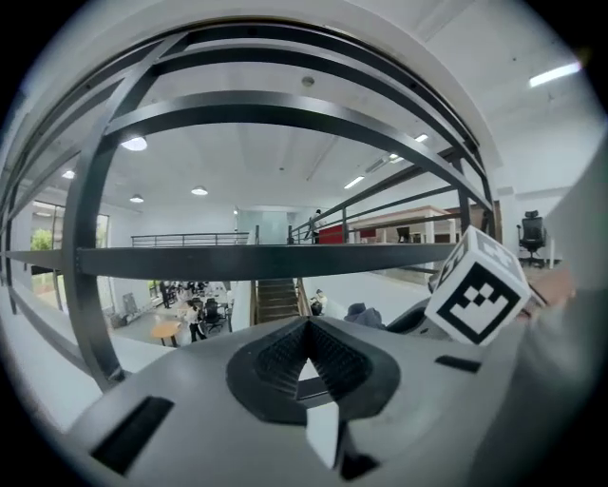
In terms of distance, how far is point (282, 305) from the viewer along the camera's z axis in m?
4.272

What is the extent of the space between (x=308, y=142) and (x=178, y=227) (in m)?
6.531

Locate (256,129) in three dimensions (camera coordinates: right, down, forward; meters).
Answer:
(-1.429, -3.343, 3.366)

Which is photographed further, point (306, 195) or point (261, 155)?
point (306, 195)

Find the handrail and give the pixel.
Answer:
[265,260]

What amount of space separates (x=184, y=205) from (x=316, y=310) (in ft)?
23.262

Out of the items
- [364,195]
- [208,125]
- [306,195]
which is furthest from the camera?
[306,195]

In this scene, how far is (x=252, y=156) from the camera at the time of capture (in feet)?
15.221

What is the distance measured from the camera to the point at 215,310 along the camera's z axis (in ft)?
16.650

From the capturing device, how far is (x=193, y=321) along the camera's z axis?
153.61 inches

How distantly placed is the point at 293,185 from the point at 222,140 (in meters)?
3.570

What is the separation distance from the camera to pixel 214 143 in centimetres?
355.2

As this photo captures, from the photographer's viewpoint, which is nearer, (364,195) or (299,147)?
(364,195)

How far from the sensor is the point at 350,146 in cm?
392.0

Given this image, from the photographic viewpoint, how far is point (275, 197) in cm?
637.6

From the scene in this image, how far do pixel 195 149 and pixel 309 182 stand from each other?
4931 millimetres

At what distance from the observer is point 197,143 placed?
331.9 centimetres

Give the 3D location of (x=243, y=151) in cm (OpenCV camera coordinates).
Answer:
(-221.4, -331.4, 430.5)
